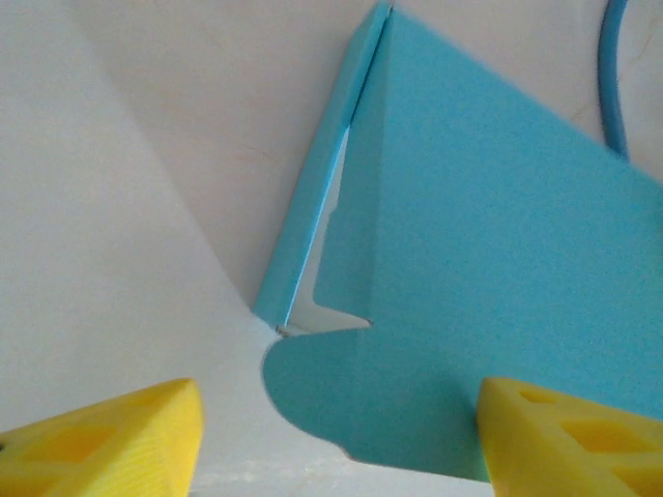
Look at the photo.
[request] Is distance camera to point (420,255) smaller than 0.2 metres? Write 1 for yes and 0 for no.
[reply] 1
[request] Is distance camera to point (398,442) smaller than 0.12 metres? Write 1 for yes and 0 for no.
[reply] 1
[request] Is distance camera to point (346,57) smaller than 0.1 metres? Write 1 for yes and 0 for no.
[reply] 0
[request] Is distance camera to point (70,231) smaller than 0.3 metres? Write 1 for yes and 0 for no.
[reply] 1
